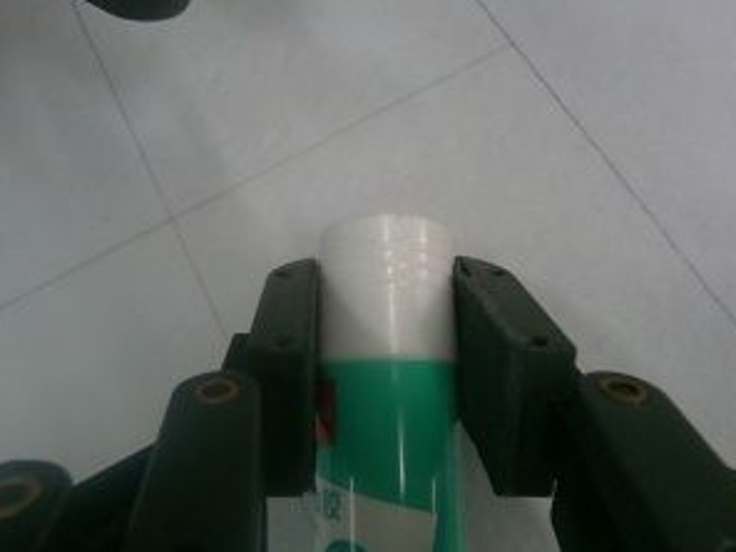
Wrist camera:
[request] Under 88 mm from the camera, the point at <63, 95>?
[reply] nope
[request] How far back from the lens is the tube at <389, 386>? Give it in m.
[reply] 0.075 m
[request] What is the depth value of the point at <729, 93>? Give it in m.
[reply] 0.125 m
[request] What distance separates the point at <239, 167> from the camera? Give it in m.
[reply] 0.126 m
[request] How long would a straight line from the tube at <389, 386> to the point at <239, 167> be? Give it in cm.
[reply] 7.3 cm
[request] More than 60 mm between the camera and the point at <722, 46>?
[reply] yep
